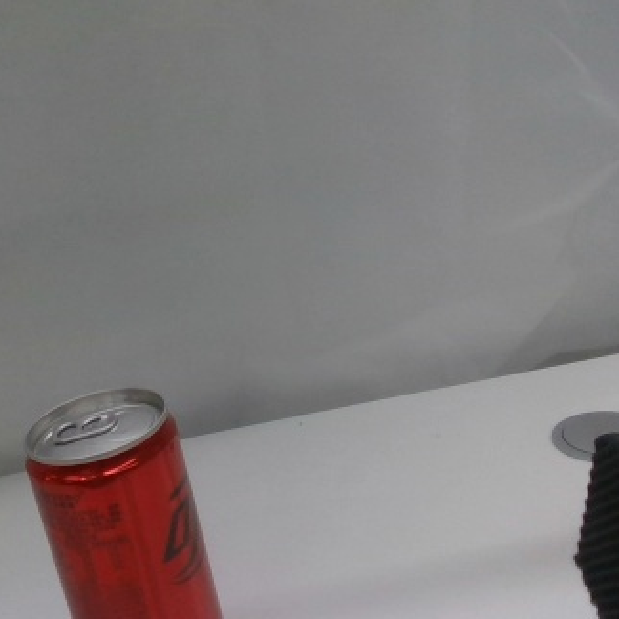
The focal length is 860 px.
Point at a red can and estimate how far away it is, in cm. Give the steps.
Pixel: (106, 453)
Opposite edges: (46, 532), (191, 497)
Size in the image = sqrt((191 - 46)^2 + (532 - 497)^2) = 149 px
Real size: about 5.3 cm
Depth = focal length * real size / size in the image = 860 * 5.3 / 149 = 30.6 cm
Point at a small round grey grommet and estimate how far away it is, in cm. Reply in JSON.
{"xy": [576, 434], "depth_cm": 52.0}
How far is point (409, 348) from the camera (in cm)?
63.6
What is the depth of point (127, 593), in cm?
30.6
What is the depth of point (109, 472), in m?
0.293
